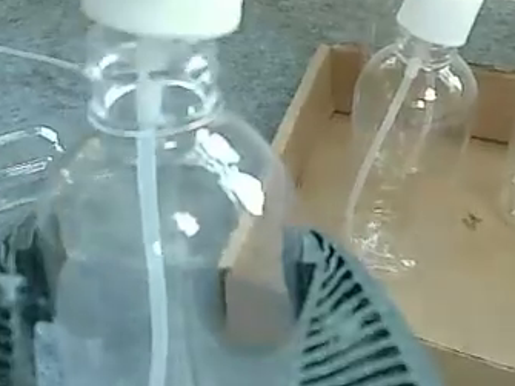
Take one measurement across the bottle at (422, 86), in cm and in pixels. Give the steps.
Real span: about 3.9 cm
Edge pixels: (360, 76), (475, 95)
Span in the image = sqrt((475 - 360)^2 + (95 - 76)^2) = 117 px
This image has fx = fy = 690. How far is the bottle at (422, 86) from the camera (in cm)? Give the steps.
Distance = focal length * real span / span in the image = 690 * 3.9 / 117 = 23.0 cm
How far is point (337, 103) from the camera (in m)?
0.357
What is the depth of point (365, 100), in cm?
24.9
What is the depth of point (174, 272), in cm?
10.5
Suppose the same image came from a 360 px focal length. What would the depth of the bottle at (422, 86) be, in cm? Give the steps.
Distance = focal length * real span / span in the image = 360 * 3.9 / 117 = 12.0 cm
